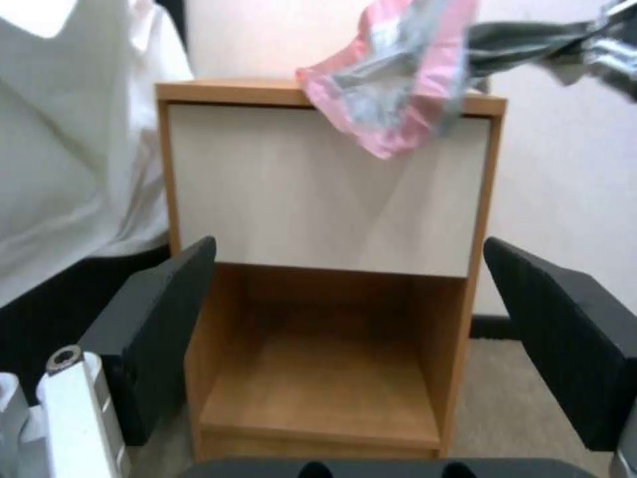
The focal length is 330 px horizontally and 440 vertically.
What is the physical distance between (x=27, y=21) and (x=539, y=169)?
0.77 metres

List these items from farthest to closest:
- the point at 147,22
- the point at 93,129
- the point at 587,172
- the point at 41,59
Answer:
the point at 587,172 > the point at 147,22 > the point at 93,129 > the point at 41,59

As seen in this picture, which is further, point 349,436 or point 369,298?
point 369,298

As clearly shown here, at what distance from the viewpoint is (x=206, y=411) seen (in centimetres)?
51.7

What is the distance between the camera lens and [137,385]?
7.6cm

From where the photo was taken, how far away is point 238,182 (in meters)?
0.38

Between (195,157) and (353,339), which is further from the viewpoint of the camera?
(353,339)

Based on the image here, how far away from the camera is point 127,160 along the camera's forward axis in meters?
0.28

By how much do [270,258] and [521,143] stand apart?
1.781ft

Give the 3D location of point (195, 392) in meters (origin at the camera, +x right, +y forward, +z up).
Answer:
(-0.183, 0.479, -0.169)

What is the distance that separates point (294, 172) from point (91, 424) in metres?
0.32

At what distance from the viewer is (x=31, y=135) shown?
0.22 metres

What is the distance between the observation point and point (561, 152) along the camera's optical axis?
2.083ft

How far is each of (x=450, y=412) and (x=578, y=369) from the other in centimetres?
44.6

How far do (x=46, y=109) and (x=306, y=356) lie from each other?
1.664 feet

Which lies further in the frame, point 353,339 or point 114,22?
point 353,339

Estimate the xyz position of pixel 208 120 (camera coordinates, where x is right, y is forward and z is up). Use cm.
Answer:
(-12.5, 36.5, 10.0)

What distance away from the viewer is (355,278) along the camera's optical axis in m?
0.75

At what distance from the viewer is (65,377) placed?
0.07 metres

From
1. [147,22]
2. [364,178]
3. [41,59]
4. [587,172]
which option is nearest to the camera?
[41,59]

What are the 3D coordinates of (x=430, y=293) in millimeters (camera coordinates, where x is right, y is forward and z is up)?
(192, 560, -69)

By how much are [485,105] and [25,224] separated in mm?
408

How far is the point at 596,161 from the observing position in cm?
63.2
